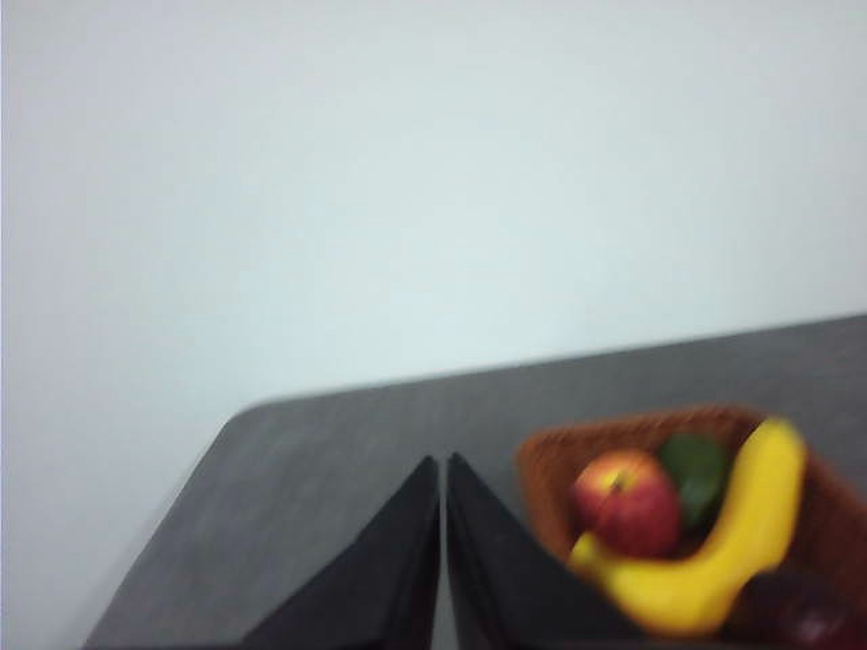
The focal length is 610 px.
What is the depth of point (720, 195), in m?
0.71
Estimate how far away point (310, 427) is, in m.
0.70
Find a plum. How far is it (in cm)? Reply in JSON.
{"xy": [804, 611], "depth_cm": 29.0}
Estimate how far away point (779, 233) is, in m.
0.73
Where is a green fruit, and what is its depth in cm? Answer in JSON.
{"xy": [695, 470], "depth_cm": 41.8}
